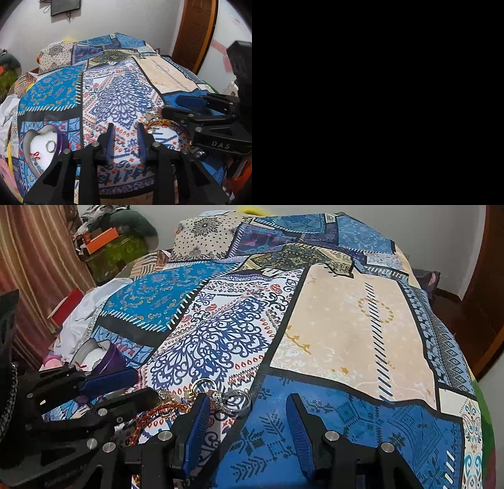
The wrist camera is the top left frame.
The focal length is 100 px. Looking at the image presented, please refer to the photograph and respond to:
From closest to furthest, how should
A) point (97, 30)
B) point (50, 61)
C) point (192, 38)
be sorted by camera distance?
point (50, 61) → point (97, 30) → point (192, 38)

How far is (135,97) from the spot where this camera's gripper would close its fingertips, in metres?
0.059

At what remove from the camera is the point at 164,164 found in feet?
0.175

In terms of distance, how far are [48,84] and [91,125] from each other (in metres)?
0.207

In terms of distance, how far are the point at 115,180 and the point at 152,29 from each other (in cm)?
193.4

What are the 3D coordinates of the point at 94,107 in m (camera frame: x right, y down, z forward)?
(-0.066, 0.012, 0.195)

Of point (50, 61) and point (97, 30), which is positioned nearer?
point (50, 61)

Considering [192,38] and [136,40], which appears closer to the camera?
[136,40]

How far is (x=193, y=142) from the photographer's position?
6.8 cm

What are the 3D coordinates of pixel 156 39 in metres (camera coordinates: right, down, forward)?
(0.591, -1.212, 1.538)

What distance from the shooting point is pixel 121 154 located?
0.329ft

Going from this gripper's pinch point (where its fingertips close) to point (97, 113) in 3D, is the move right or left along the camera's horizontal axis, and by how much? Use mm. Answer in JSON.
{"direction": "left", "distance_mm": 52}

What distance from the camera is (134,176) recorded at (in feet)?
0.253

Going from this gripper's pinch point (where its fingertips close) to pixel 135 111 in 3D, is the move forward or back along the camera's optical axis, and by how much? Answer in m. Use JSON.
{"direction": "forward", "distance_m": 0.019}

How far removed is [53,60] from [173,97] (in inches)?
22.60

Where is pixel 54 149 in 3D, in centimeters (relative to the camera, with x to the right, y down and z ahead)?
(-11.1, 7.4, 10.4)

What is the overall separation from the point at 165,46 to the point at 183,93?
2.097 metres

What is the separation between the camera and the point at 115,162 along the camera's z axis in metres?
0.092

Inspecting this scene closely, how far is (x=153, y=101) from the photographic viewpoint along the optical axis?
0.540ft

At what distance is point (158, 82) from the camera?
21.3 centimetres

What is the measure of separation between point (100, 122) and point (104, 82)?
0.438 ft

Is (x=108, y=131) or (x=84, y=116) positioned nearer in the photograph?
(x=108, y=131)

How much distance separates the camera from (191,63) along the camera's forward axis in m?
1.426

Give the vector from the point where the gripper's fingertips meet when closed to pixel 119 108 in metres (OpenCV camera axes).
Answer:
(-0.010, -0.025, 0.019)

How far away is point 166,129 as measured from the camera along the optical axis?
0.124m

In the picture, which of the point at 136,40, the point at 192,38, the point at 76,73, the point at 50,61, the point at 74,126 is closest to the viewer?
the point at 74,126
